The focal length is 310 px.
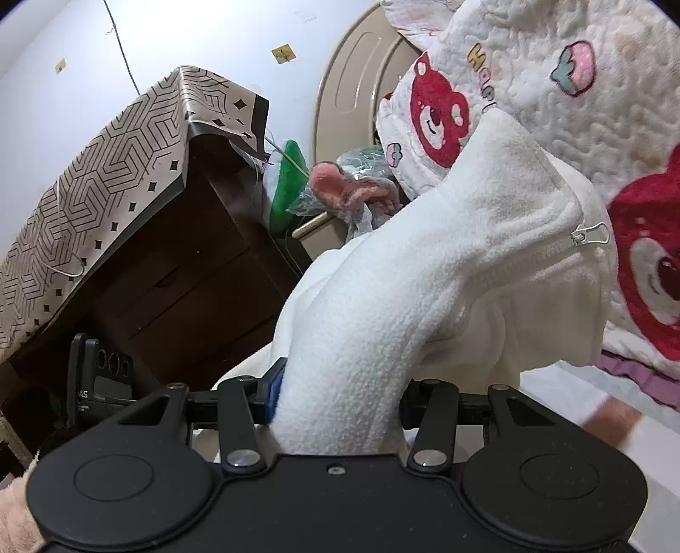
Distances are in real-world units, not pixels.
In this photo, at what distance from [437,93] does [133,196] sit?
0.585 m

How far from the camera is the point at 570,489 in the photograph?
38 mm

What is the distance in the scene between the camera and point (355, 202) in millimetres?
669

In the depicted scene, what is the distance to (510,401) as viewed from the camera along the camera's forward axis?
80mm

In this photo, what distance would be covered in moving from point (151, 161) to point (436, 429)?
1.900 ft

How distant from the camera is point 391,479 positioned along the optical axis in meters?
0.052

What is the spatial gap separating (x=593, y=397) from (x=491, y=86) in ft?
1.396

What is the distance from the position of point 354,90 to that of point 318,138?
0.785 ft

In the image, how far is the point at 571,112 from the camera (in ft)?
0.767

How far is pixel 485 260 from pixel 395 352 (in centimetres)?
4.3

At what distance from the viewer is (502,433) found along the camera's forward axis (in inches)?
2.48

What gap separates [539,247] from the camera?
0.097m

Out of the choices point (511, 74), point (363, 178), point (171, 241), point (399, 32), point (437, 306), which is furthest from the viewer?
point (399, 32)

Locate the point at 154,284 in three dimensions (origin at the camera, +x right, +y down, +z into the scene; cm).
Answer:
(-36.5, -1.8, 56.1)

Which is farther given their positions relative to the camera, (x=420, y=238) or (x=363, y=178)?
(x=363, y=178)

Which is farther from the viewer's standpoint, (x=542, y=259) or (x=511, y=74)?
(x=511, y=74)

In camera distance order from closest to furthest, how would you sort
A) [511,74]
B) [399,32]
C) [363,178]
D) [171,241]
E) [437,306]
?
1. [437,306]
2. [511,74]
3. [171,241]
4. [363,178]
5. [399,32]

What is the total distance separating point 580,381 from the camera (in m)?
0.270

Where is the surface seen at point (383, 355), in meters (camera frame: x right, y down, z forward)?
(0.014, 0.019, 0.092)

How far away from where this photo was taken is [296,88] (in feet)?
3.327

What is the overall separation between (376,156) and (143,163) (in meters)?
0.565

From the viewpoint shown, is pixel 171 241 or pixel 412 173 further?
pixel 412 173

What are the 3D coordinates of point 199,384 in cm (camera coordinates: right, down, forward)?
(-29.5, 19.7, 61.7)
